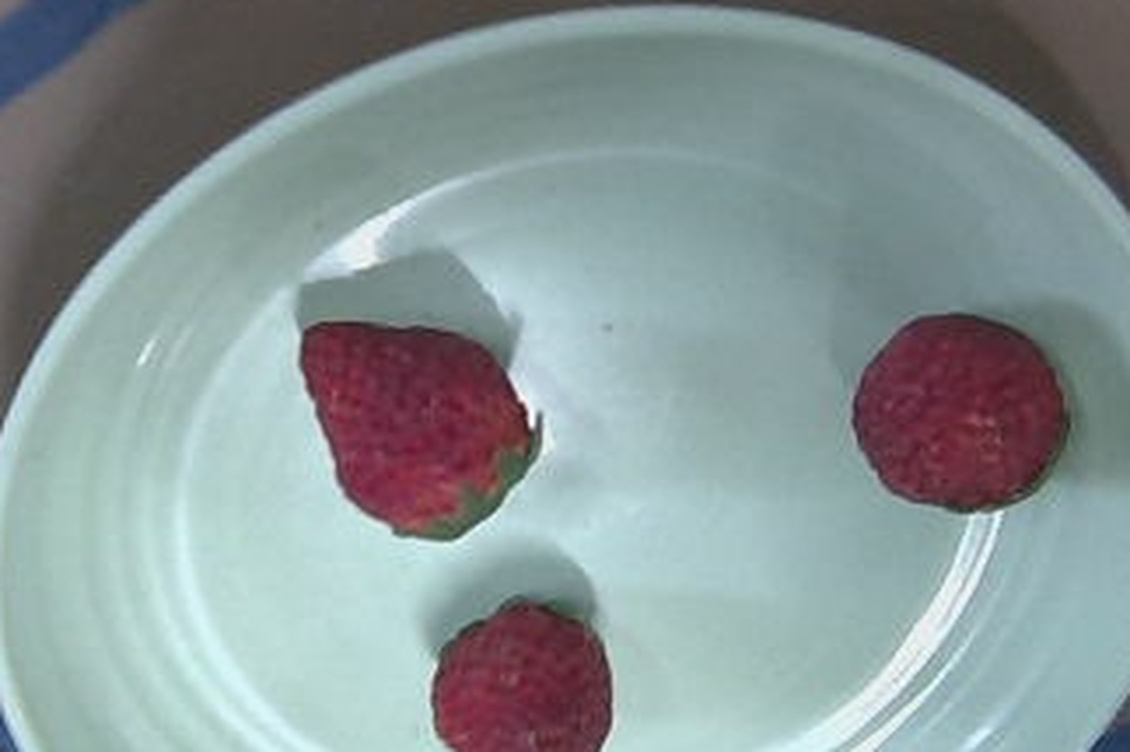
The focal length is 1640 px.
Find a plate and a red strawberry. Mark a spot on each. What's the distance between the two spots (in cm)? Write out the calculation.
Plate: at (687, 211), depth ≈ 24.6 cm
Red strawberry: at (956, 403), depth ≈ 24.7 cm
Gap in the image plane ≈ 5.0 cm
Depth gap = 24.7 - 24.6 = 0.1 cm
Total distance = sqrt(gap in the image plane^2 + depth gap^2) = sqrt(5.0^2 + 0.1^2) = 5.0 cm
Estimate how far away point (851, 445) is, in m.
0.278
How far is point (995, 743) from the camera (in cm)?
30.4
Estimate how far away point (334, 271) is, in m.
0.241
